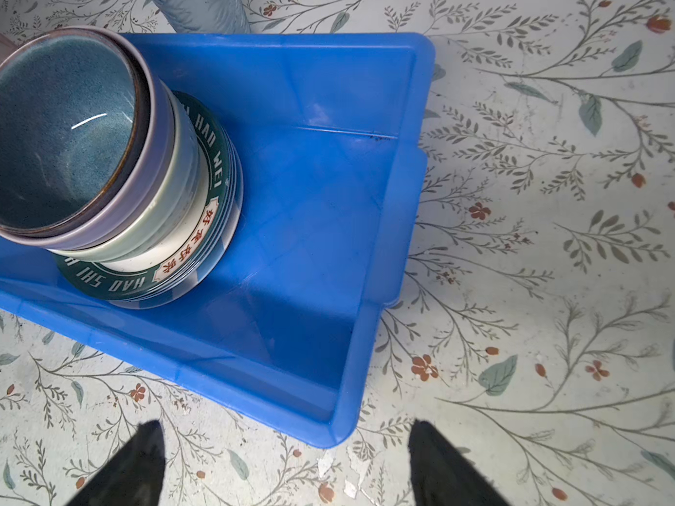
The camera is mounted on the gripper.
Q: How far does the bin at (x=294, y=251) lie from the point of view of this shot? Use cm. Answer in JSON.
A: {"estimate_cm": 29.4}
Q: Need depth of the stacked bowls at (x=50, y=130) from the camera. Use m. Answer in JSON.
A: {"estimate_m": 0.241}
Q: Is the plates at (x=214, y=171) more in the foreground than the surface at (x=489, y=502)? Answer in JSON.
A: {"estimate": false}
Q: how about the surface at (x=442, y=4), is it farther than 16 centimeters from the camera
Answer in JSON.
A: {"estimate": true}
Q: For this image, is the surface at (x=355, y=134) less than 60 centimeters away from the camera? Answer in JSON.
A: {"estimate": true}
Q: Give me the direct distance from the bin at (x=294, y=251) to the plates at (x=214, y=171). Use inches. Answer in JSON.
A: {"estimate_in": 3.9}
